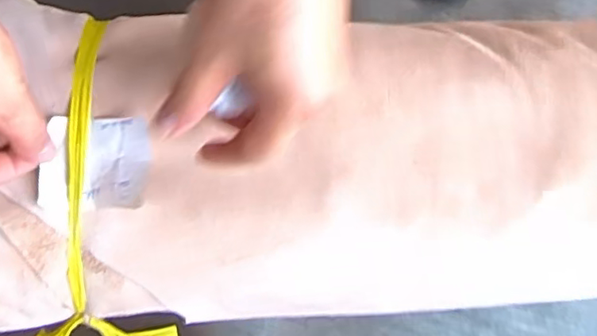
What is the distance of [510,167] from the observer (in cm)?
39.0

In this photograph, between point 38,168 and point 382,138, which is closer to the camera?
point 38,168

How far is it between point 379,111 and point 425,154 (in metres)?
0.038

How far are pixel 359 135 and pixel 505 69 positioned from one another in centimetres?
10.5

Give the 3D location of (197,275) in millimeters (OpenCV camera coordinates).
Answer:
(-63, 66, 352)

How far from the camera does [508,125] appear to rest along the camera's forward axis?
39.3 centimetres

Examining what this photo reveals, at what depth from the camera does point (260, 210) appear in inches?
13.99

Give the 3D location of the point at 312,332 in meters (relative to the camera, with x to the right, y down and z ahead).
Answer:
(0.008, 0.127, 0.459)

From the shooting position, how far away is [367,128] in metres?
0.375

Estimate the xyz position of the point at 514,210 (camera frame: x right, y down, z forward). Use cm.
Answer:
(12.9, 2.6, 38.8)

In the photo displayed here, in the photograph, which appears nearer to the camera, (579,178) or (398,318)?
(579,178)

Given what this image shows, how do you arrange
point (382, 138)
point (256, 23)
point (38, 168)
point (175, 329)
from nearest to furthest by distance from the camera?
point (256, 23) → point (38, 168) → point (382, 138) → point (175, 329)

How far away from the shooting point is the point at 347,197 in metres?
0.365

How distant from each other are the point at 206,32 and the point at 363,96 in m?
0.135

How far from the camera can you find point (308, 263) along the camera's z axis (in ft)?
1.198

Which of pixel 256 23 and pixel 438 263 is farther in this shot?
pixel 438 263

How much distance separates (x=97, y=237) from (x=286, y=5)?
0.578 feet

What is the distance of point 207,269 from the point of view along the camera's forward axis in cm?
35.1

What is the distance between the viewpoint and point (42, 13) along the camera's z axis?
366 millimetres

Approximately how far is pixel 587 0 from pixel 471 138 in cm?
27.5

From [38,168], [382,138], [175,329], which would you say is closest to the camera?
[38,168]

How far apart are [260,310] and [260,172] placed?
0.095m

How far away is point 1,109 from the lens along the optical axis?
0.276 m
